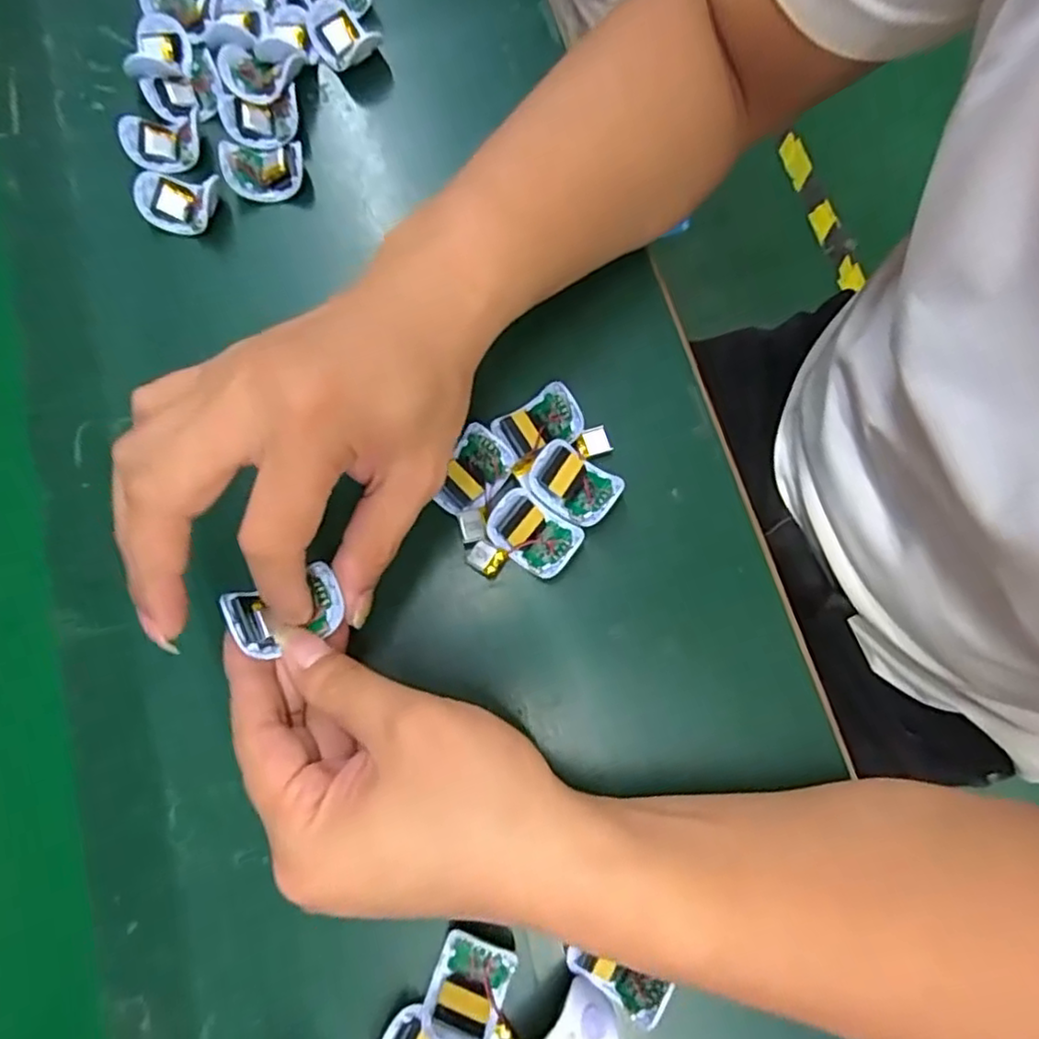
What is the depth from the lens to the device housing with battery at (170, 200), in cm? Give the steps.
Opposite edges: (132, 198), (219, 198)
Actual size across the view ≈ 4.7 cm
Apparent size = 219 - 132 = 87 px
Focal length ≈ 670 px
Depth = focal length · actual size / apparent size = 670 · 4.7 / 87 = 36.2 cm
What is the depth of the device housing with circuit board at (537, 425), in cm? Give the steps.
Opposite edges: (508, 448), (577, 402)
Actual size across the view ≈ 4.1 cm
Apparent size = √((577 - 508)² + (448 - 402)²) = 83 px
Depth = focal length · actual size / apparent size = 670 · 4.1 / 83 = 33.1 cm
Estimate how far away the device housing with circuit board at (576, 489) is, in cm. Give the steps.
Opposite edges: (535, 460), (611, 510)
Actual size across the view ≈ 4.4 cm
Apparent size = √((611 - 535)² + (510 - 460)²) = 91 px
Depth = focal length · actual size / apparent size = 670 · 4.4 / 91 = 32.4 cm
